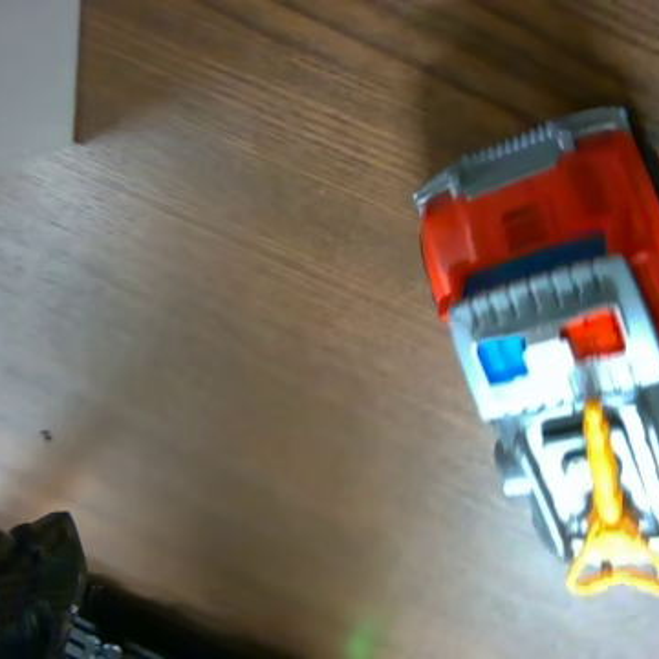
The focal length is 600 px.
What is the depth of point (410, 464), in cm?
23.8
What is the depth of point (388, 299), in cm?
20.5
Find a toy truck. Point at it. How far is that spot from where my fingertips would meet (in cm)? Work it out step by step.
Where the fingertips would meet: pixel (366, 545), depth ≈ 9.5 cm
Toy truck: pixel (550, 222), depth ≈ 13.2 cm
Forward = object depth − fingertip depth = 13.2 − 9.5 = 3.7 cm
Right of the fingertips ≈ 4.1 cm
Down from the fingertips ≈ -5.8 cm
Total distance = √(forward² + right² + down²) = √(3.7² + 4.1² + (-5.8)²) = 8.0 cm
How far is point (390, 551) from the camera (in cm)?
26.5
